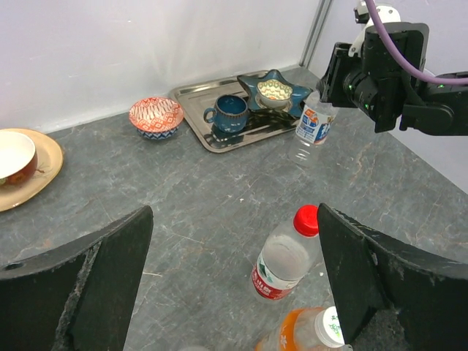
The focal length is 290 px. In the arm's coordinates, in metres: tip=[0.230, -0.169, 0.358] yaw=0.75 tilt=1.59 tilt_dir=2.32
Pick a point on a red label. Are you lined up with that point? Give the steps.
Red label: at (264, 289)
Going straight down, the gripper lands at: (205, 345)
Error right in the image ≈ 0.076 m
Error up in the image ≈ 0.061 m
Image right, in the arm's axes = (cos(yaw), sin(yaw)) = (cos(0.75), sin(0.75)) = (0.732, 0.682)
Image up, in the arm's axes = (-sin(yaw), cos(yaw)) = (-0.682, 0.732)
Move = error right * image right + error up * image up = 0.076 * (0.732, 0.682) + 0.061 * (-0.682, 0.732) = (0.014, 0.096) m
New position = tip + move = (0.230, -0.169) + (0.014, 0.096) = (0.244, -0.073) m
Distance to move = sqrt(0.014^2 + 0.096^2) = 0.097 m
Lined up (within 0.02 m)? 0.097 >= 0.02, so no
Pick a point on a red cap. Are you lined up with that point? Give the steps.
Red cap: at (306, 224)
Going straight down, the gripper lands at: (205, 345)
Error right in the image ≈ 0.089 m
Error up in the image ≈ 0.073 m
Image right, in the arm's axes = (cos(yaw), sin(yaw)) = (cos(0.75), sin(0.75)) = (0.732, 0.682)
Image up, in the arm's axes = (-sin(yaw), cos(yaw)) = (-0.682, 0.732)
Move = error right * image right + error up * image up = 0.089 * (0.732, 0.682) + 0.073 * (-0.682, 0.732) = (0.015, 0.114) m
New position = tip + move = (0.230, -0.169) + (0.015, 0.114) = (0.245, -0.055) m
Distance to move = sqrt(0.015^2 + 0.114^2) = 0.115 m
Lined up (within 0.02 m)? 0.115 >= 0.02, so no
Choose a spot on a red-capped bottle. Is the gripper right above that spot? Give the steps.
Red-capped bottle: at (291, 248)
Going straight down, the gripper lands at: (205, 345)
Error right in the image ≈ 0.086 m
Error up in the image ≈ 0.069 m
Image right, in the arm's axes = (cos(yaw), sin(yaw)) = (cos(0.75), sin(0.75)) = (0.732, 0.682)
Image up, in the arm's axes = (-sin(yaw), cos(yaw)) = (-0.682, 0.732)
Move = error right * image right + error up * image up = 0.086 * (0.732, 0.682) + 0.069 * (-0.682, 0.732) = (0.016, 0.109) m
New position = tip + move = (0.230, -0.169) + (0.016, 0.109) = (0.246, -0.060) m
Distance to move = sqrt(0.016^2 + 0.109^2) = 0.110 m
Lined up (within 0.02 m)? 0.110 >= 0.02, so no
